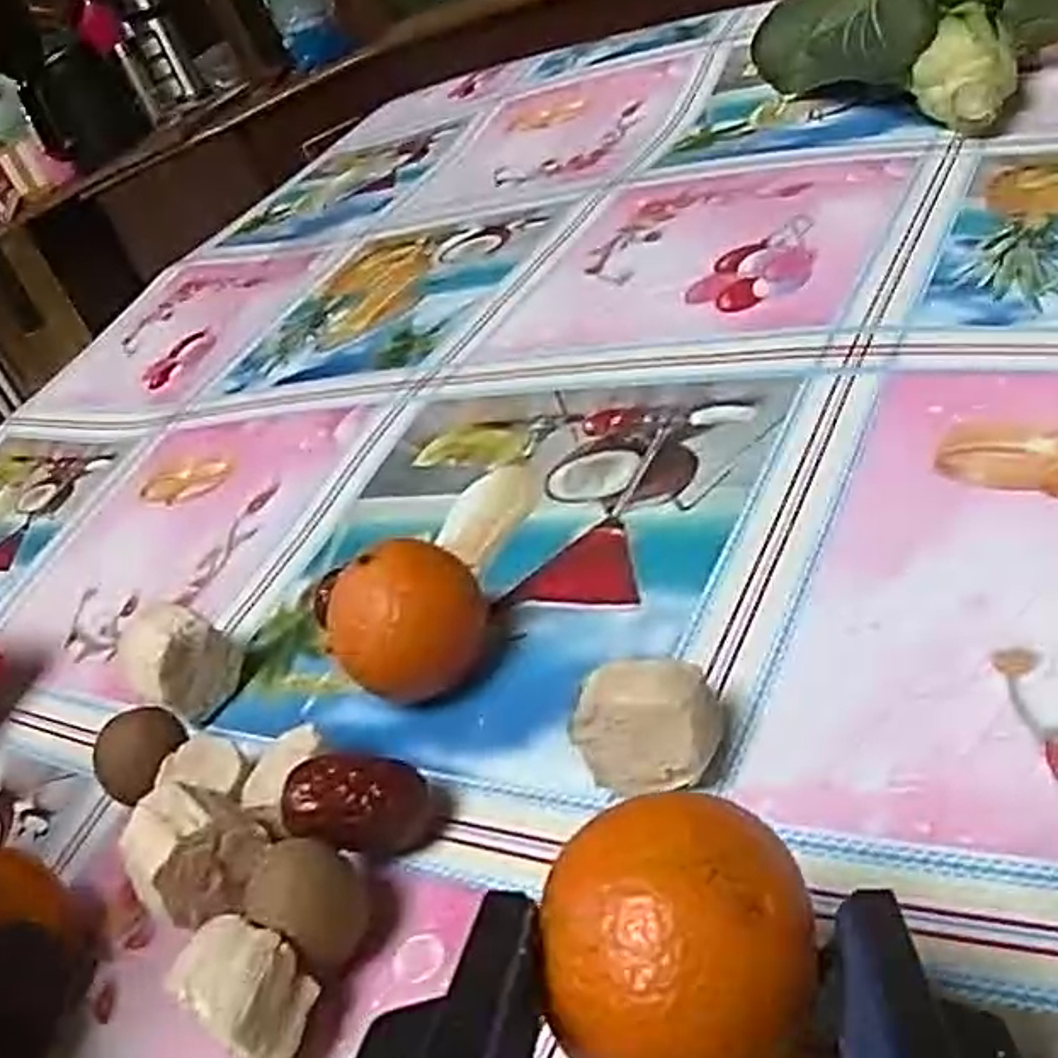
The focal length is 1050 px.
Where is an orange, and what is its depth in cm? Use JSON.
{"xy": [677, 926], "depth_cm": 10.3}
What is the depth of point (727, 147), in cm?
40.4
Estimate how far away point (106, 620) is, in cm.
29.5
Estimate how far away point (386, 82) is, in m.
1.34
